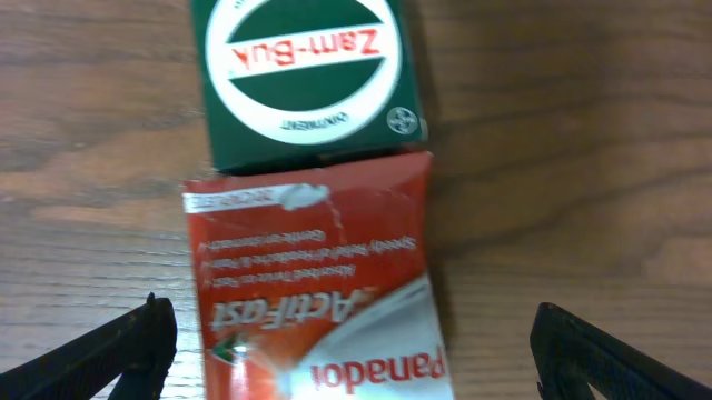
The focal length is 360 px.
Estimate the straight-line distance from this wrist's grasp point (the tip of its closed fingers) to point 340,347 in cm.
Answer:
0.7

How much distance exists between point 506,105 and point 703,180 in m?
0.083

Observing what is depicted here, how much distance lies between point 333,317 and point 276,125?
2.23 inches

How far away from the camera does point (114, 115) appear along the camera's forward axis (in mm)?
128

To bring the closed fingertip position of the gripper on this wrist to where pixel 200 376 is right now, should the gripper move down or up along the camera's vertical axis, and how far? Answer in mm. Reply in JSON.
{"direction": "down", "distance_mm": 29}

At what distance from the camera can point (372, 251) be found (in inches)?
3.93

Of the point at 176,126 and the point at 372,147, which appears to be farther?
the point at 176,126

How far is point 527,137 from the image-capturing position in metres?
0.135

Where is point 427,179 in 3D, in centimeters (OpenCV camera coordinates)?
(2.8, -0.7, 13.3)

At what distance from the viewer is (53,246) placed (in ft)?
0.415

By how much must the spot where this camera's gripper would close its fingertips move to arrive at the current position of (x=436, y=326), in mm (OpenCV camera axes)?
(23, 1, 5)

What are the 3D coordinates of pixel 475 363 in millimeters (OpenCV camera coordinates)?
(46, 62, 133)

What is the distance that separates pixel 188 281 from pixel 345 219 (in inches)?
2.67

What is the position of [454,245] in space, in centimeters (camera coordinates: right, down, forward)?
(3.8, 1.7, 13.3)

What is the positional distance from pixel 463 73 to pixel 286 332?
0.356 feet

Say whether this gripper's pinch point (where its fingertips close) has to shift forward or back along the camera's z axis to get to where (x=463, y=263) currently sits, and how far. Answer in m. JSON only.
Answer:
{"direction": "forward", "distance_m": 0.039}

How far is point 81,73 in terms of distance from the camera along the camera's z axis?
12.8 cm

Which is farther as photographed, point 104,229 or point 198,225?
point 104,229

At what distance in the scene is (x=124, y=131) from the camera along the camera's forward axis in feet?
0.420

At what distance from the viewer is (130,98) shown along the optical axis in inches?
5.06

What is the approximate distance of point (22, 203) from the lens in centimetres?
12.6

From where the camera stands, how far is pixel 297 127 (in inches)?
4.15

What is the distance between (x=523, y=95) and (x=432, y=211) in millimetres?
56

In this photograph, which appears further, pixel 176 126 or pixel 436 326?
pixel 176 126

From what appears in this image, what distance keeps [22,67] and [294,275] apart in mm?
125
